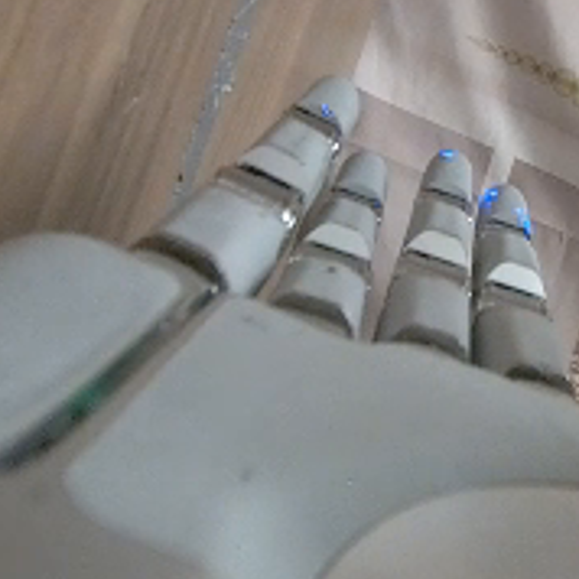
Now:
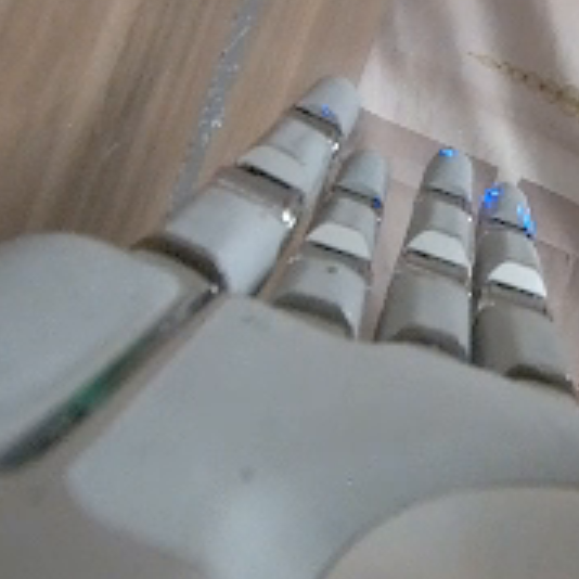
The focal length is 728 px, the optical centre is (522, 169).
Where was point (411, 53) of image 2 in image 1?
[408, 35]
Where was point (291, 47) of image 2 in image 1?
[295, 20]
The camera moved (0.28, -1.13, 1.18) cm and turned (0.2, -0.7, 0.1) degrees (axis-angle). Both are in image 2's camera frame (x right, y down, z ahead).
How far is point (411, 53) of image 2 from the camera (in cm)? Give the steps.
Match in image 1: (408, 35)
Lens distortion: small, but non-square pixels can throw off triangulation
Depth ≈ 51.4 cm
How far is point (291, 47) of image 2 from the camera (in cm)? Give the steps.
Match in image 1: (295, 20)
Lens distortion: small, but non-square pixels can throw off triangulation
Depth ≈ 31.9 cm
